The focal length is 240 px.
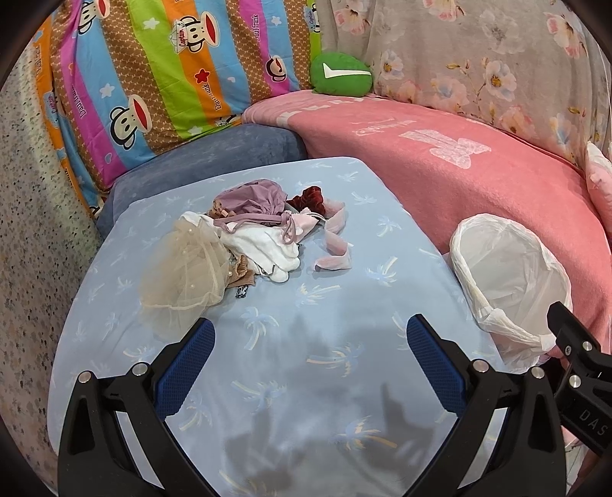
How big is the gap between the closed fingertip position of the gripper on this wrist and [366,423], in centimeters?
13.6

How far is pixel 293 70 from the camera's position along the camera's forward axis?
98.7 centimetres

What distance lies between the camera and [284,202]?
331mm

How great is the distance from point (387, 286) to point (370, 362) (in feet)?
0.329

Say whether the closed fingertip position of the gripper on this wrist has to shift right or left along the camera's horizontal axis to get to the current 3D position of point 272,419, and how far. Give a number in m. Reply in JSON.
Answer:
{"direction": "left", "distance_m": 0.036}

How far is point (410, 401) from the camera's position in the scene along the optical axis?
17.5cm

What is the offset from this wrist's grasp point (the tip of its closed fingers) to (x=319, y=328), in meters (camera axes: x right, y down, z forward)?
(0.009, 0.050, 0.113)

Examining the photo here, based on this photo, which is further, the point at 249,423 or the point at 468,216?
the point at 468,216

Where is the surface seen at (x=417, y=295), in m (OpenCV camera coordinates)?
(0.128, 0.054, 0.260)

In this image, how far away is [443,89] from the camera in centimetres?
78.0

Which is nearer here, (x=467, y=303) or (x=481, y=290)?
(x=467, y=303)

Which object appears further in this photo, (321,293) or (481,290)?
(481,290)

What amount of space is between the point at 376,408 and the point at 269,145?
814 millimetres

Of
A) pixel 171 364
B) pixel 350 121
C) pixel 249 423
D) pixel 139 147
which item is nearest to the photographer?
pixel 171 364

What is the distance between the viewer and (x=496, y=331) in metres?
0.199

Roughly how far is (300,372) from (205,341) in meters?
0.143

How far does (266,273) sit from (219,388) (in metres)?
0.154

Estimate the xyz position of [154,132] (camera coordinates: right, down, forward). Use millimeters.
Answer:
(-654, -490, 731)

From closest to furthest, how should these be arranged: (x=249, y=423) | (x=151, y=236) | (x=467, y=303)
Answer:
(x=249, y=423) → (x=467, y=303) → (x=151, y=236)

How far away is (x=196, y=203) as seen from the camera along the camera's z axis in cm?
45.9

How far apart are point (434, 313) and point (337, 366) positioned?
0.126 meters

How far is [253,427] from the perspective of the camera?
0.168 metres

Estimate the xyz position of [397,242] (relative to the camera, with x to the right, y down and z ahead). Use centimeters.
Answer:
(12.5, -1.1, 32.8)

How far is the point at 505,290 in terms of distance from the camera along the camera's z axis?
0.369 meters

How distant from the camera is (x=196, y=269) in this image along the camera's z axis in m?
0.240

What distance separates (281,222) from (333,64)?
1226 millimetres

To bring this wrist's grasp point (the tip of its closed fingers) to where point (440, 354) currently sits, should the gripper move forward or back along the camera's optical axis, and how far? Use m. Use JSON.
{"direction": "back", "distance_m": 0.056}
